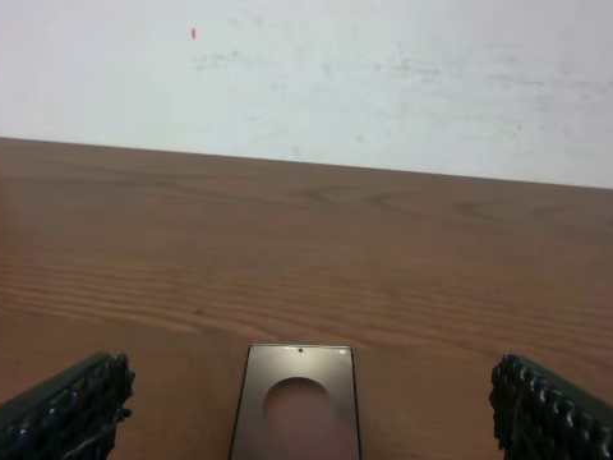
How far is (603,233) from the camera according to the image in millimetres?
485

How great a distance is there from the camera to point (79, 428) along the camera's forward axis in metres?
0.08

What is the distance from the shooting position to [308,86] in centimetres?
56.5

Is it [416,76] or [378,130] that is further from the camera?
[378,130]

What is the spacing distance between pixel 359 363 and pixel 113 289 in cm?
21.9

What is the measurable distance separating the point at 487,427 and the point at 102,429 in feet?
0.83

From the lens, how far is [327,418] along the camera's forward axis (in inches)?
10.42

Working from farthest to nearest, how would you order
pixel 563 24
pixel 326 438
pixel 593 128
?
pixel 593 128
pixel 563 24
pixel 326 438

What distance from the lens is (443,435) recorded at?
26.0 cm

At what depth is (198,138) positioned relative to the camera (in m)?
0.62

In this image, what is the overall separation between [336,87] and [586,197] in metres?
0.38

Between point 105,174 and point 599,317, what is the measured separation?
578 millimetres

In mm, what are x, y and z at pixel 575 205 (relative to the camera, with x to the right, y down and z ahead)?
(359, -33, 544)

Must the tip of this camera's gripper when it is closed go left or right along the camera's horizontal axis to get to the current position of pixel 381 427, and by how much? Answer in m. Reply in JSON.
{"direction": "right", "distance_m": 0.047}

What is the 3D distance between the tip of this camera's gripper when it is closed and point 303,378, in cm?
20.0

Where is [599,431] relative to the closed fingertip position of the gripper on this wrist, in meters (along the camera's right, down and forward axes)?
(0.046, -0.002, -0.031)

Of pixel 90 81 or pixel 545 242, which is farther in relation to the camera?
pixel 90 81

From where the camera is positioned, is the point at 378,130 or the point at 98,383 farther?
the point at 378,130

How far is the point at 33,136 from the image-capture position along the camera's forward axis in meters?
0.64

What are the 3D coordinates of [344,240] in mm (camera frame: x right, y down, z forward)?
(40, 12, 443)

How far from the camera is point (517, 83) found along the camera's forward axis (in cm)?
54.1

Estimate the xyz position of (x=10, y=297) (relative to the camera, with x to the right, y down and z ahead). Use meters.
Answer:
(-0.245, 0.056, 0.345)

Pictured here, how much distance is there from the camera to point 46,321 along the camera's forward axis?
1.065 feet

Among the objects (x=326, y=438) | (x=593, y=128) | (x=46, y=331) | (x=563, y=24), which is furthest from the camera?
(x=593, y=128)

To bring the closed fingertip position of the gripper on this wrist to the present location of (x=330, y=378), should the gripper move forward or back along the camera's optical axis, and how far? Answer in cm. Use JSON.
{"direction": "forward", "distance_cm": 18.8}

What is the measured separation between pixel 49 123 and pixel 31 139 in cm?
4.4

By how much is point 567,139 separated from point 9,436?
2.219 ft
